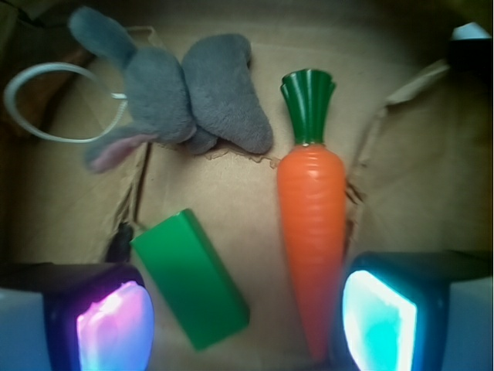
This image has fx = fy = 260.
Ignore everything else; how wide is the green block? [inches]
1.2

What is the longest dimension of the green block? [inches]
2.4

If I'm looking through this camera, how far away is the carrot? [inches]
4.0

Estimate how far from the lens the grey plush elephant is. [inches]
3.9

